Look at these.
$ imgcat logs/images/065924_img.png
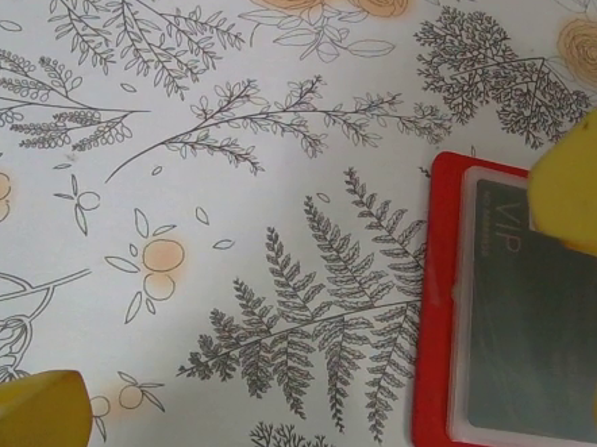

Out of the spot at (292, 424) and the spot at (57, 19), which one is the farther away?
spot at (57, 19)
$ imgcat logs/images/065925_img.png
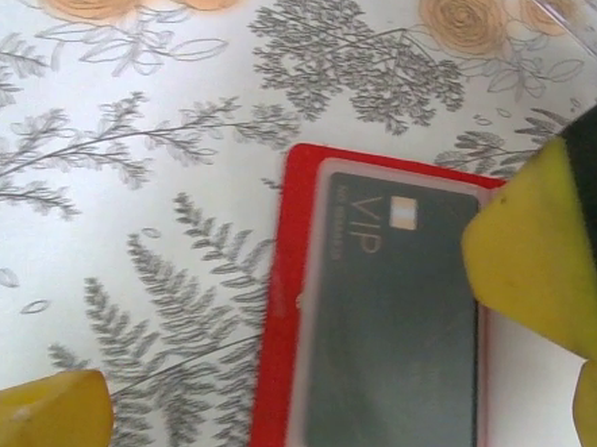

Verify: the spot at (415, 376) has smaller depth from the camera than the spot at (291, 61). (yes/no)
yes
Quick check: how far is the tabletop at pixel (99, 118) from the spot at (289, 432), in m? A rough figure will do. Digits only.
0.12
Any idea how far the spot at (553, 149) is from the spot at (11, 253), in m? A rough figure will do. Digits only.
0.15
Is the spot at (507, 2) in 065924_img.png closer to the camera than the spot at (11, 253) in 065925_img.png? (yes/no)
no
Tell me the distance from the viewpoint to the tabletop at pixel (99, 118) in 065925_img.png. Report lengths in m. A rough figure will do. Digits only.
0.18
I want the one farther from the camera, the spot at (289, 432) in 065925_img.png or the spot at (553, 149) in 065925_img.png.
spot at (289, 432) in 065925_img.png
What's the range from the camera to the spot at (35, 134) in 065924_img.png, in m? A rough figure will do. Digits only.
0.18
